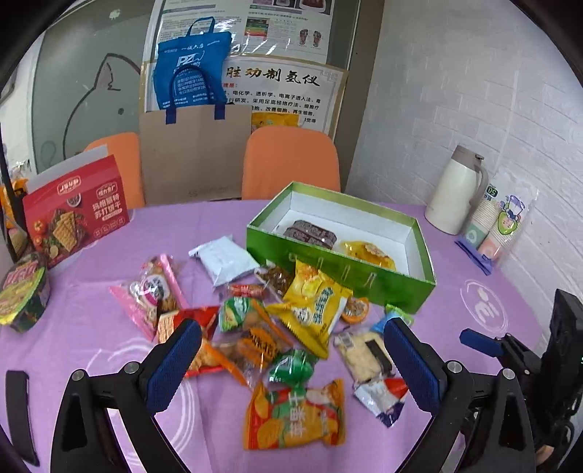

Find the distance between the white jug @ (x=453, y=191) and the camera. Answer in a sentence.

The image puts the white jug @ (x=453, y=191) at a depth of 47.8 cm.

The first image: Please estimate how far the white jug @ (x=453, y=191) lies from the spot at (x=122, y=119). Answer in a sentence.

The 3D distance between the white jug @ (x=453, y=191) and the spot at (x=122, y=119) comes to 134.4 cm.

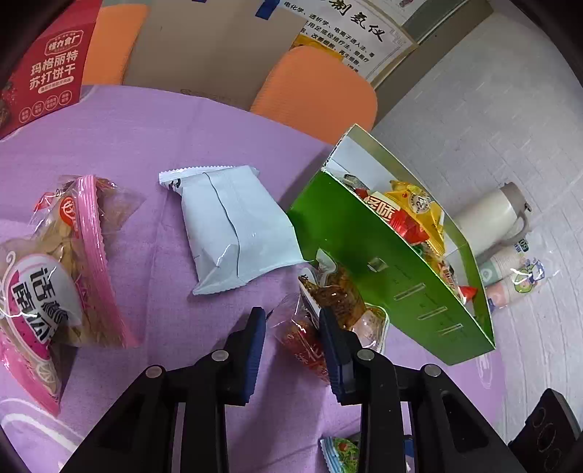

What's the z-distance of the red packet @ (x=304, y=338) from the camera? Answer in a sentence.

The camera sees the red packet @ (x=304, y=338) at a depth of 11.0 cm.

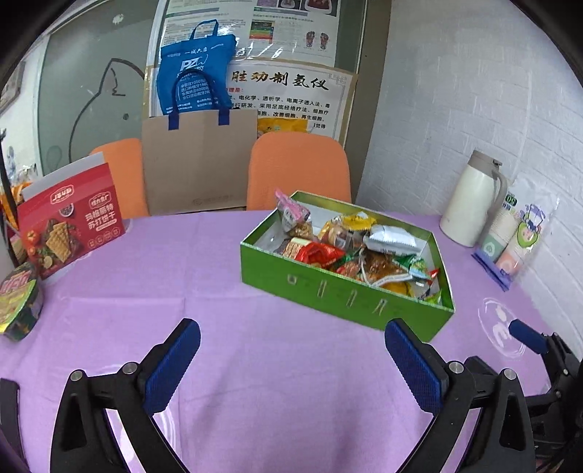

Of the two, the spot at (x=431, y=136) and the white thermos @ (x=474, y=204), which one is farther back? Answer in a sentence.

Comparing how far the spot at (x=431, y=136) and the white thermos @ (x=474, y=204) are from the camera, the farther is the spot at (x=431, y=136).

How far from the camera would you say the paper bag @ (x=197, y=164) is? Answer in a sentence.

The paper bag @ (x=197, y=164) appears at a camera distance of 67.9 cm.

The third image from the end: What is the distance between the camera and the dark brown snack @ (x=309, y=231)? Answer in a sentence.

Looking through the camera, the dark brown snack @ (x=309, y=231) is about 37.5 cm away.

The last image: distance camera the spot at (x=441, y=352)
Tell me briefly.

The spot at (x=441, y=352) sits 23.3 cm from the camera.

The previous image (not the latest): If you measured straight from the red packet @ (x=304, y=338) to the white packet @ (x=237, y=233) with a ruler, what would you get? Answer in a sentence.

The segment joining the red packet @ (x=304, y=338) and the white packet @ (x=237, y=233) has a length of 6.5 cm.

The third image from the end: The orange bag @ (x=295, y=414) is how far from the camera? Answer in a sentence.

The orange bag @ (x=295, y=414) lies at roughly 16.4 cm from the camera.

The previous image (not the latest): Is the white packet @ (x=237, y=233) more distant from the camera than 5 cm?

yes

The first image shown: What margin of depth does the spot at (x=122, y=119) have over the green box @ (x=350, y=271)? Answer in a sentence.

Relative to the green box @ (x=350, y=271), the spot at (x=122, y=119) is further back by 39.6 cm.

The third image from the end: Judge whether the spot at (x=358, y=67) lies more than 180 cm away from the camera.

no

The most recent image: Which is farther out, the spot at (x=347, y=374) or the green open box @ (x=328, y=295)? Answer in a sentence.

Depth comparison of the spot at (x=347, y=374) and the green open box @ (x=328, y=295): the farther is the green open box @ (x=328, y=295).

